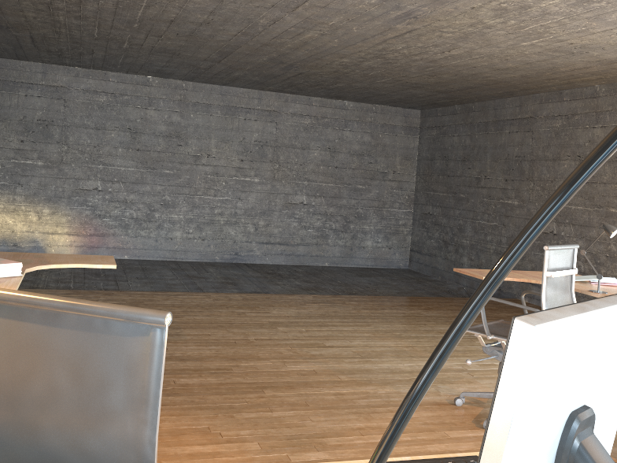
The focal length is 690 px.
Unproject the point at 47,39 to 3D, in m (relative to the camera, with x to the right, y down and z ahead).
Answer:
(-2.80, -2.06, 7.41)

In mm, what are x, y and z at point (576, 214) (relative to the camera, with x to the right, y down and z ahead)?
(2938, -183, 7523)

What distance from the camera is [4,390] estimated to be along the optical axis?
139 centimetres

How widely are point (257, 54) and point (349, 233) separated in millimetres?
4403

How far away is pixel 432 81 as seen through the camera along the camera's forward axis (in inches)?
314

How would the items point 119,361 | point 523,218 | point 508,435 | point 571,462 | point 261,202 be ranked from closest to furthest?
point 508,435 < point 571,462 < point 119,361 < point 523,218 < point 261,202

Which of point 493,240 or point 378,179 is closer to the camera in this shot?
point 493,240

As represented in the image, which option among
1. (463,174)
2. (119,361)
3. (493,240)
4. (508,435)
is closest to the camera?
(508,435)

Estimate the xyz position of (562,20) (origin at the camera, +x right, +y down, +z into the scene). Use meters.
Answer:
(1.77, -1.47, 4.66)

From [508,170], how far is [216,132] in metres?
4.23

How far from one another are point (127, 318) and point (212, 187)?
29.7 feet

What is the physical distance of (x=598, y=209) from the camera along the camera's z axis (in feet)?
23.6

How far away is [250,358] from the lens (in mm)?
4921

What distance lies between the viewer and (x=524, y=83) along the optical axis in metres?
7.57

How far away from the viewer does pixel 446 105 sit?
10.3 metres

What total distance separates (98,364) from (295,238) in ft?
30.8

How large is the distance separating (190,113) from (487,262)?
4679 millimetres

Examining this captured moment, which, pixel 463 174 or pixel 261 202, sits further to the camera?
pixel 261 202

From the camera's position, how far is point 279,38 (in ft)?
20.3

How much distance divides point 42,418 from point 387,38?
16.4ft

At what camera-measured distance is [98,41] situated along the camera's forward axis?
722 centimetres

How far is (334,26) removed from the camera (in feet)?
18.1

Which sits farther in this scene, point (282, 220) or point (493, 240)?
point (282, 220)
